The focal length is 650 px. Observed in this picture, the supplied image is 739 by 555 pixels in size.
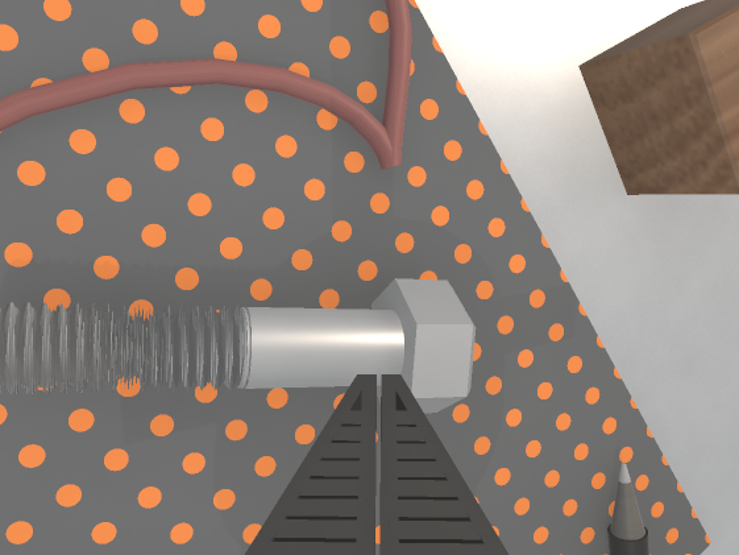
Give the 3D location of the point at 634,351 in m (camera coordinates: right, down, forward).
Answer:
(0.090, 0.025, 0.220)

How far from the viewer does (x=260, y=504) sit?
0.586ft

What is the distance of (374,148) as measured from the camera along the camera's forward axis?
6.83 inches

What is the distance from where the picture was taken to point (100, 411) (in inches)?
6.37

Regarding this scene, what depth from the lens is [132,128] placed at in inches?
6.16

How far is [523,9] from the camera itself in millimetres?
191

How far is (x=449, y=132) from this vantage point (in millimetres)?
185

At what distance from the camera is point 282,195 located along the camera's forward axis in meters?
0.17

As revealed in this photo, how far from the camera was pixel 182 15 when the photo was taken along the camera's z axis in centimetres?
15.7

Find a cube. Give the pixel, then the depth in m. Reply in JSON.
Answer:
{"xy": [719, 90], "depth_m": 0.163}

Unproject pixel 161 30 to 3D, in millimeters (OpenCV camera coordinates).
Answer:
(-50, -59, 156)

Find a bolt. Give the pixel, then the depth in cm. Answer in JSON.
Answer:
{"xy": [231, 346], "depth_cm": 14.7}

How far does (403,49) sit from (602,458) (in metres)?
0.15
